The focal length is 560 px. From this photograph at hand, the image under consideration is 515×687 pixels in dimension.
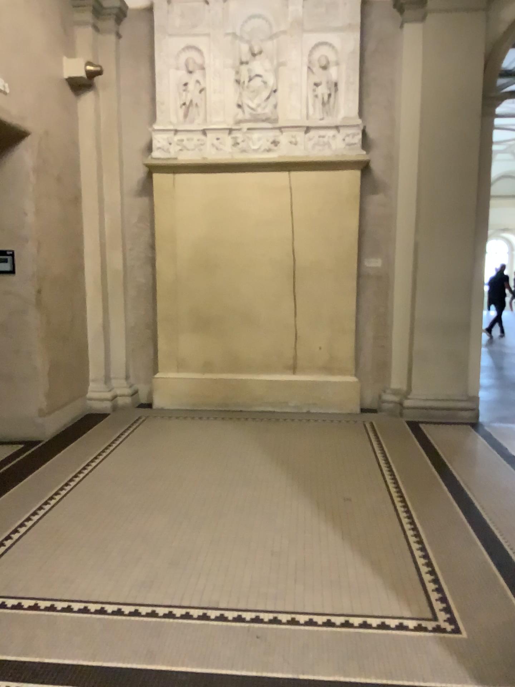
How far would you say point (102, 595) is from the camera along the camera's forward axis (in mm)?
2693

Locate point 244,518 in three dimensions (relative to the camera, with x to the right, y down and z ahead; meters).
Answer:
(-0.08, 1.14, 3.52)

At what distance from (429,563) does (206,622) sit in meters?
1.22

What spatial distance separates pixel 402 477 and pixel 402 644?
1850 mm

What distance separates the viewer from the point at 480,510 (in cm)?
362

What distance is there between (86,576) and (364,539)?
1533mm

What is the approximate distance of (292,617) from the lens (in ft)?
8.34

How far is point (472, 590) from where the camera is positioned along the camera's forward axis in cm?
274

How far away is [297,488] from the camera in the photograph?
3.98 m

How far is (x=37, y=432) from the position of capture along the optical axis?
497cm

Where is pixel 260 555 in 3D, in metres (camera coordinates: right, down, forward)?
(0.02, 1.20, 3.07)

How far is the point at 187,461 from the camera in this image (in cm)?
451

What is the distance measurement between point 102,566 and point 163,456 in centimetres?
168

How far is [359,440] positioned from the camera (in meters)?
5.00

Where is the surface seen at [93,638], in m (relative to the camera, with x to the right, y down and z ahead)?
(-0.69, 1.28, 2.39)

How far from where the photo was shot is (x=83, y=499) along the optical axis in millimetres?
3777
